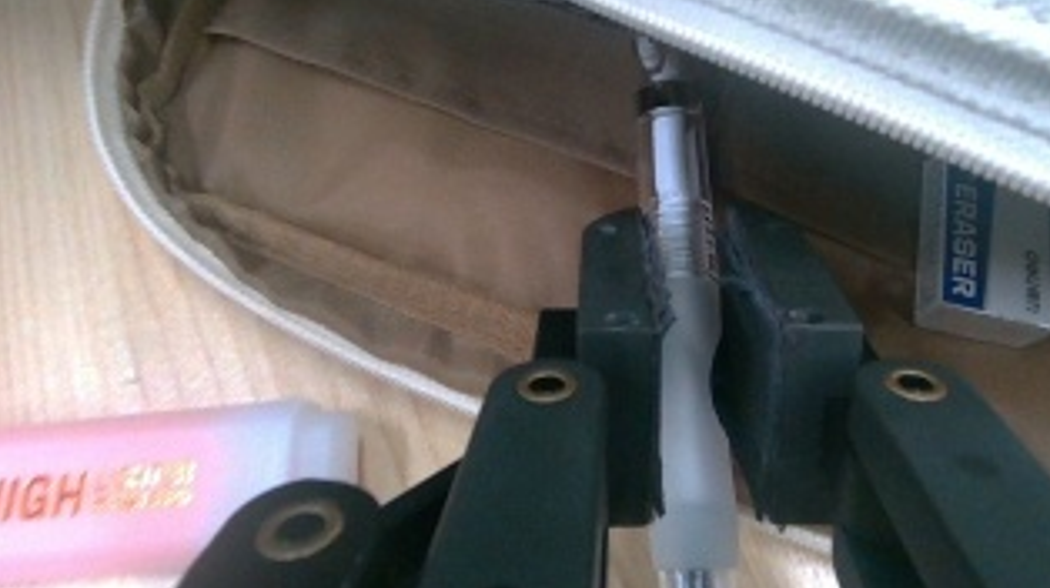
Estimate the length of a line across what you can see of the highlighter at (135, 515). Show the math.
True span ≈ 2.4 cm
Opposite edges: (126, 419), (141, 572)
Span in the image = √((141 - 126)² + (572 - 419)²) = 154 px
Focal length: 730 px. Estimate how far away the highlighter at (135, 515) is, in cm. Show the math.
Depth = focal length · true span / span in the image = 730 · 2.4 / 154 = 11.4 cm
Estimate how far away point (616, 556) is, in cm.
10.4
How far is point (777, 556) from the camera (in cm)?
11.0
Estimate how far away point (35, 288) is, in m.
0.145
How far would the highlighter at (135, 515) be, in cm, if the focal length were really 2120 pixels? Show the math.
Depth = focal length · true span / span in the image = 2120 · 2.4 / 154 = 33.0 cm
